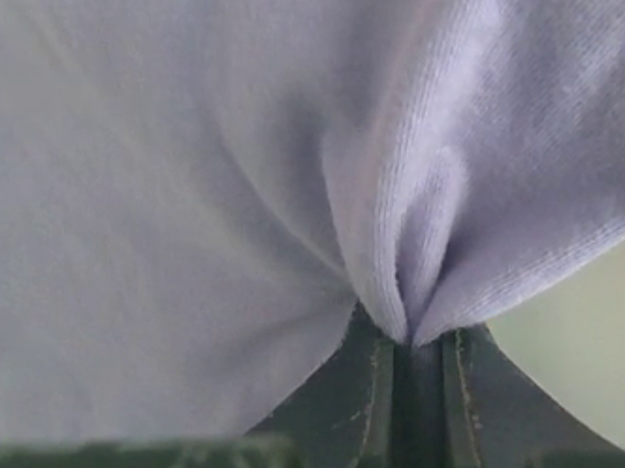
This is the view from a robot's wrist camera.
line length the lavender shirt seen at (294, 36) to the spot at pixel (196, 346)	7.4 centimetres
range the spot at pixel (486, 350) to the spot at pixel (330, 420)	3.1 centimetres
camera-to-lavender shirt seen at (294, 36) distance	13.1 centimetres
depth reading for the spot at pixel (330, 420)	8.4 centimetres
depth margin the spot at pixel (226, 258) over the spot at pixel (439, 155)	5.1 centimetres
which farther the spot at pixel (196, 346) vs the spot at pixel (486, 350)	The spot at pixel (196, 346)
camera depth of the spot at pixel (473, 198)	11.1 centimetres
